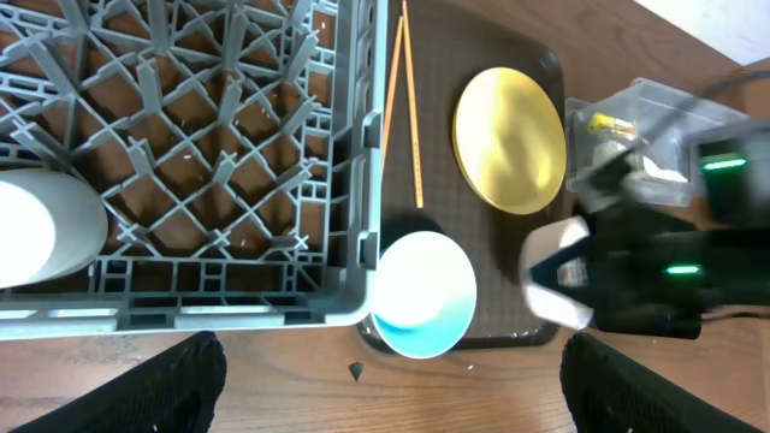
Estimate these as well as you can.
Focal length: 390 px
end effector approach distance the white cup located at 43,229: 0.110 m
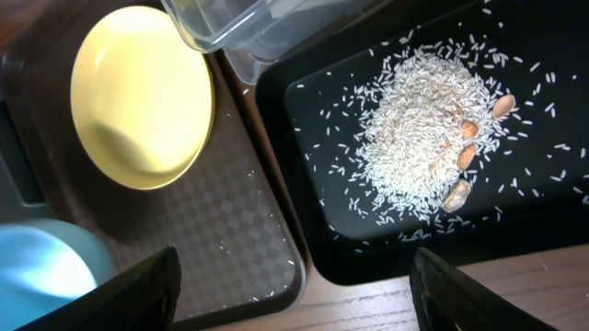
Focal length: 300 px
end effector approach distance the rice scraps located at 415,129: 0.159 m
